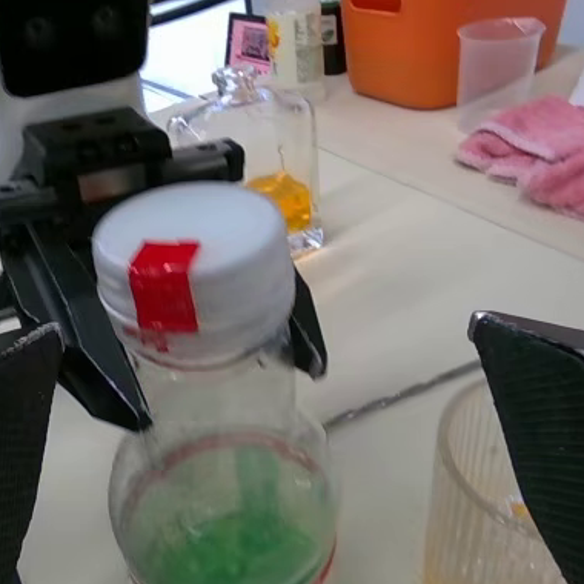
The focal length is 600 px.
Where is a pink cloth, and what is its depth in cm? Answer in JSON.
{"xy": [581, 166], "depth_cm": 44.3}
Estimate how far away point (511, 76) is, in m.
0.56
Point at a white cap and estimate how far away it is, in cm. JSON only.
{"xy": [212, 274], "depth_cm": 9.5}
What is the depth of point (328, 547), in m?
0.15
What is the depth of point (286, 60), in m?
0.70
